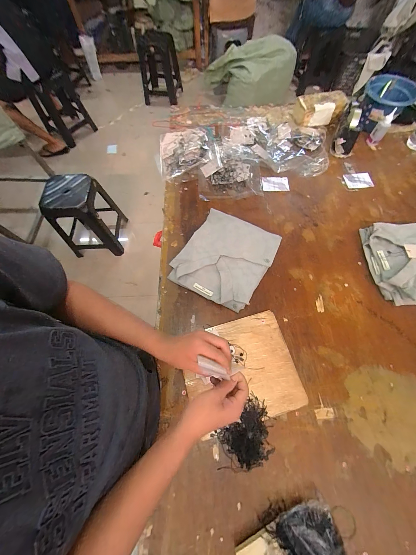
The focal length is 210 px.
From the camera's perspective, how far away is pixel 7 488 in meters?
0.171

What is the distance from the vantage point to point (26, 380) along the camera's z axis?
8.20 inches

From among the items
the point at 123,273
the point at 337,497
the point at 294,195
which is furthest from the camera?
the point at 123,273

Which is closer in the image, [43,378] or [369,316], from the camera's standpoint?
[43,378]

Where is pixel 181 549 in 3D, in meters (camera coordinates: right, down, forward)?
(-0.055, 0.556, 0.433)

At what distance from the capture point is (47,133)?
5.978 feet

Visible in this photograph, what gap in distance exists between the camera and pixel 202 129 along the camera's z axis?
2.956 feet

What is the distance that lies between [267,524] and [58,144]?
259.6 centimetres

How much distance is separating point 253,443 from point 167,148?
1.030m

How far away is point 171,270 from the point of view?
67.6 cm

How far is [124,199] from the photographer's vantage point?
5.637 ft

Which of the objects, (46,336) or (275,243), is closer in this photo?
(46,336)

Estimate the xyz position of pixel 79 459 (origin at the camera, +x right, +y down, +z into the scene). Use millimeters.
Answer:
(-143, 202, 236)

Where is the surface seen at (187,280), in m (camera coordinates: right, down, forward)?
(-0.060, 0.010, 0.635)

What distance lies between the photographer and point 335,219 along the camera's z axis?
0.743 meters

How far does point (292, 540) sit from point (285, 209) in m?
0.836

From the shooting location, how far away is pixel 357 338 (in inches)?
23.27

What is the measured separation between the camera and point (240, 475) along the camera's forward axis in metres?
0.476

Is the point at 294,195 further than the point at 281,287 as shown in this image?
Yes

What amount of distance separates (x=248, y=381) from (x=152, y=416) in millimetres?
251

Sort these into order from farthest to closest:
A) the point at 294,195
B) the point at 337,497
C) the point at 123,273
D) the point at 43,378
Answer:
the point at 123,273 → the point at 294,195 → the point at 337,497 → the point at 43,378

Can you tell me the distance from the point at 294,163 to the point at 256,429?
2.864ft

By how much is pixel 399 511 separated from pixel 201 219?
34.32 inches
